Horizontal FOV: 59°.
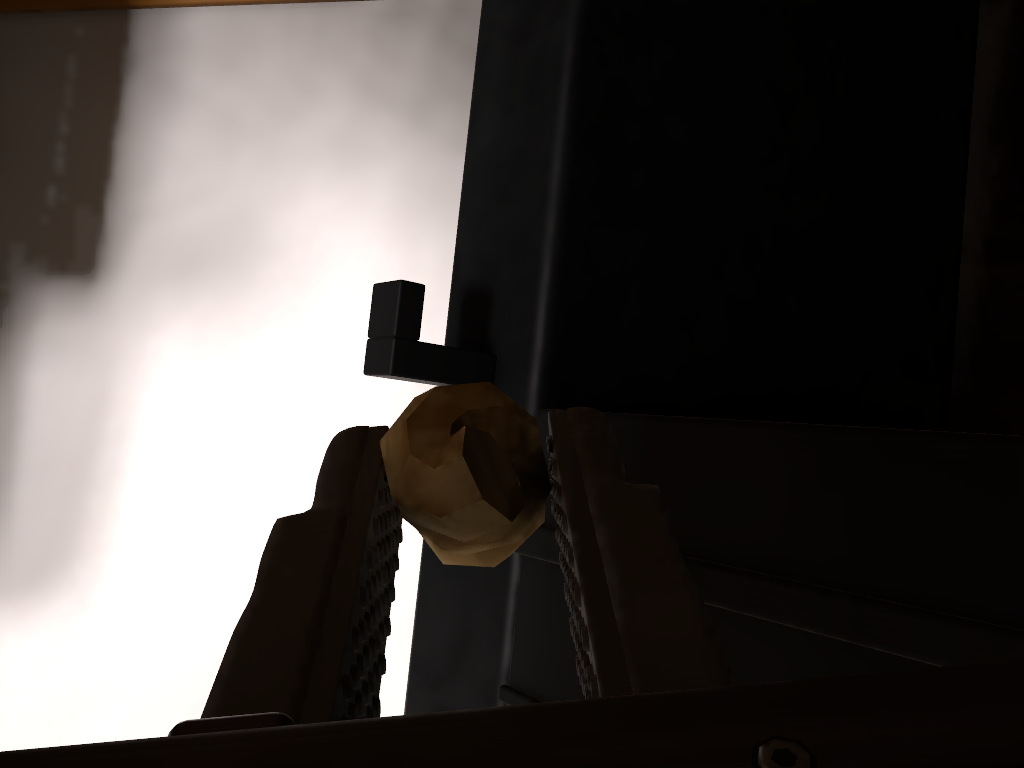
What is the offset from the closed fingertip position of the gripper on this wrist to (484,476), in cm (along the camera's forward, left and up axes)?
(-3.4, -0.3, 0.2)

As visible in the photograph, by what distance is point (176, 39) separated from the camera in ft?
3.697

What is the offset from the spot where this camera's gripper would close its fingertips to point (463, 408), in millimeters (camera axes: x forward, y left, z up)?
(-24, 1, 11)

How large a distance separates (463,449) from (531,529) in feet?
0.133

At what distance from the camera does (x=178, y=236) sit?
3.610 feet

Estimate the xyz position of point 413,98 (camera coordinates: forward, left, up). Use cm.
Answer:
(103.2, 11.3, 32.8)

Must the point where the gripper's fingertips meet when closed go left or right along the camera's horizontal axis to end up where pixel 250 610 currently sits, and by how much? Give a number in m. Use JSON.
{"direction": "left", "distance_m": 0.025}

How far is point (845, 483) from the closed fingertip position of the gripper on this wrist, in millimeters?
85

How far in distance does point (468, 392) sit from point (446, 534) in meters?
0.023

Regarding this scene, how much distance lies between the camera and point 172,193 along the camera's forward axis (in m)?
1.108

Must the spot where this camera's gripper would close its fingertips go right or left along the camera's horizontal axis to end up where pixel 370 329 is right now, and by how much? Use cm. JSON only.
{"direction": "left", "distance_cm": 3.8}

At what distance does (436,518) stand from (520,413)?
0.082 feet

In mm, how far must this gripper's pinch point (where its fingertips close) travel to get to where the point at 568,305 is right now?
135

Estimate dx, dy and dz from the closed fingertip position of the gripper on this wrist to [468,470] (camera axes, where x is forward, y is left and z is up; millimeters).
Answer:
(-37, -1, 3)

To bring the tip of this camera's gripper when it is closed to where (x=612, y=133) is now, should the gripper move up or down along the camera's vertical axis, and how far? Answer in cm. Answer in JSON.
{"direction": "up", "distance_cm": 9.8}

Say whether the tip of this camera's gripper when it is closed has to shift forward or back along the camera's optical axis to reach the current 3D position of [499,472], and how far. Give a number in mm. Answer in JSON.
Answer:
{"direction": "back", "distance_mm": 29}

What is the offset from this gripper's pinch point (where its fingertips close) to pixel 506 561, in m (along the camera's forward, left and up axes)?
(0.120, -0.005, -0.041)

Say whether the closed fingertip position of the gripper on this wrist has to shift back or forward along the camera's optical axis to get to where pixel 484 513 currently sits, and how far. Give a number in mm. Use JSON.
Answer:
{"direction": "back", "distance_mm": 35}

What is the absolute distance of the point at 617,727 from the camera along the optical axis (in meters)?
0.072

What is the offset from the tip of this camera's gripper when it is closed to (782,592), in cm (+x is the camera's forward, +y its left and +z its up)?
(3.5, -6.7, -3.1)
